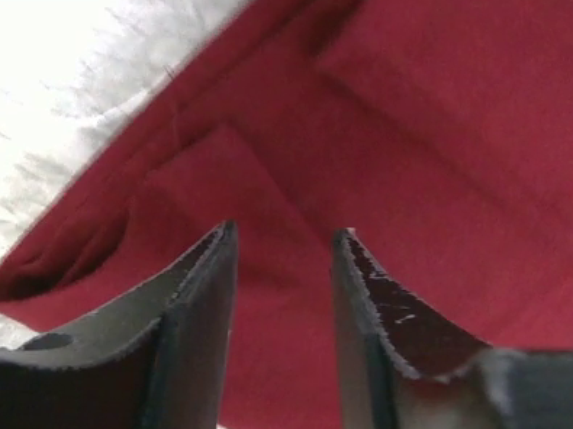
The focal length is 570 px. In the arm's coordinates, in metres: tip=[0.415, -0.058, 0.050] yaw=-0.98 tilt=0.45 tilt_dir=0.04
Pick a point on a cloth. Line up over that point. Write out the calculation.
Cloth: pixel (505, 78)
Where the gripper would land: (259, 175)
Gap right in the picture ≈ 0.080 m
Gap up in the picture ≈ 0.027 m
Picture right, in the arm's axes = (cos(yaw), sin(yaw)) = (cos(-0.98), sin(-0.98)) = (0.557, -0.830)
Picture up, in the arm's axes = (-sin(yaw), cos(yaw)) = (0.830, 0.557)
Move = gap right * picture right + gap up * picture up = 0.080 * (0.557, -0.830) + 0.027 * (0.830, 0.557) = (0.067, -0.051) m
Target = tip + move = (0.415, -0.058) + (0.067, -0.051) = (0.482, -0.109) m
Length of the move = sqrt(0.067^2 + (-0.051)^2) = 0.084 m
Already lined up (within 0.02 m)? 0.084 >= 0.02, so no
